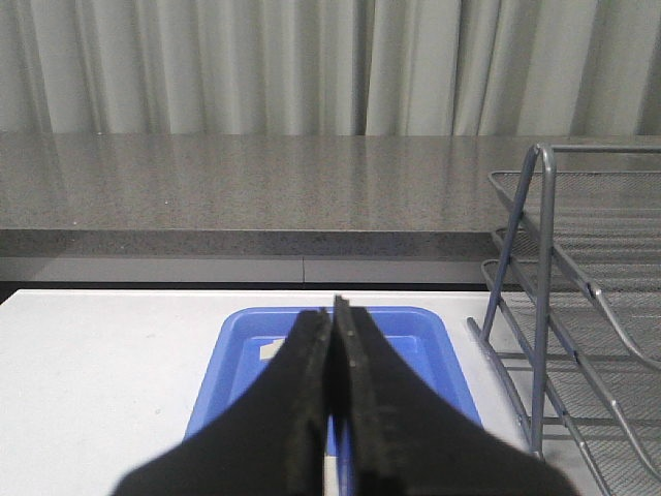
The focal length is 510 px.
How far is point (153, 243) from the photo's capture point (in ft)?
2.36

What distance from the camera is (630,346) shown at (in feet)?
1.08

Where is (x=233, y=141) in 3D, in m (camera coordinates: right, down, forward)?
(-0.238, -0.205, 1.237)

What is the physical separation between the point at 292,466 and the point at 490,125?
4.298 ft

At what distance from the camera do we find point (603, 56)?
125.2 cm

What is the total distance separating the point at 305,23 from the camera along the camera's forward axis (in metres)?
1.20

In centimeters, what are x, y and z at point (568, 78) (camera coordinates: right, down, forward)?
(57.1, -35.4, 123.0)

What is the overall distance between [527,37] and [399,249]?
802 mm

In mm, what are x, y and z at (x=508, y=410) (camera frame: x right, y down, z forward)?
(179, 188, 516)

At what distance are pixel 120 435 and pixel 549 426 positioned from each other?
414 millimetres

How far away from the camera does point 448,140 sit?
1.25 metres

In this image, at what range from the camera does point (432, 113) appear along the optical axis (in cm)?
127.1

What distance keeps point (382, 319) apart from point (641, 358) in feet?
1.09

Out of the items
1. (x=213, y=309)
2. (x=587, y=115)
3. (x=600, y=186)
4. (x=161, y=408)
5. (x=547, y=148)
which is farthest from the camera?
(x=587, y=115)

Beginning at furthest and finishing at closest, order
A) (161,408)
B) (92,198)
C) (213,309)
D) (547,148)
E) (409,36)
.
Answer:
(409,36) → (92,198) → (213,309) → (161,408) → (547,148)

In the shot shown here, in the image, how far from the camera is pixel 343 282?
2.458 feet

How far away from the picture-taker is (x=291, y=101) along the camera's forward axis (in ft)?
4.12

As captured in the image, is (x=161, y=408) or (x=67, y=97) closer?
(x=161, y=408)

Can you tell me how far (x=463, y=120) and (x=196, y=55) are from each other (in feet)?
2.25

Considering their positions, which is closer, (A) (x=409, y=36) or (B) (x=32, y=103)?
(A) (x=409, y=36)

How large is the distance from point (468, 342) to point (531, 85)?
2.914ft

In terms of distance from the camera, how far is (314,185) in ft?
2.96

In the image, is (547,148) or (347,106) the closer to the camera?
(547,148)
